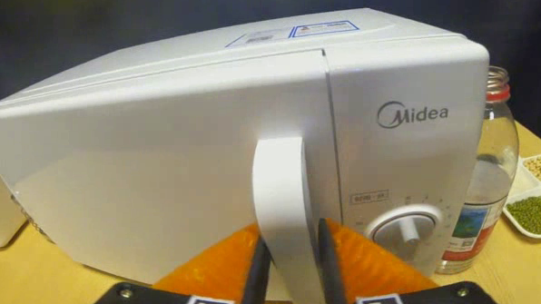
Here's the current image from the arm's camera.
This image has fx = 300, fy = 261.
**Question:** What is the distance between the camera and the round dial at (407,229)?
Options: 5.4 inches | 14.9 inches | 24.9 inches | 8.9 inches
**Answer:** 5.4 inches

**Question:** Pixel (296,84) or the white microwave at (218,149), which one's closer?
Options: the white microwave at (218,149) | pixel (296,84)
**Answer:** pixel (296,84)

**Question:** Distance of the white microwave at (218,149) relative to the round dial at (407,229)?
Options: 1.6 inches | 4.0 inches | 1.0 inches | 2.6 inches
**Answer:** 4.0 inches

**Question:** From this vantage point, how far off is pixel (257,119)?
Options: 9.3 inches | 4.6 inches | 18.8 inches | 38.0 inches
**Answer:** 4.6 inches

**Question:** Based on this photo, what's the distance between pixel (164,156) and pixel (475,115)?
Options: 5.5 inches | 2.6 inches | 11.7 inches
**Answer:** 5.5 inches

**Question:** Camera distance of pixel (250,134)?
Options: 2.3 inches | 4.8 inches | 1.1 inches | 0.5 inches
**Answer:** 4.8 inches

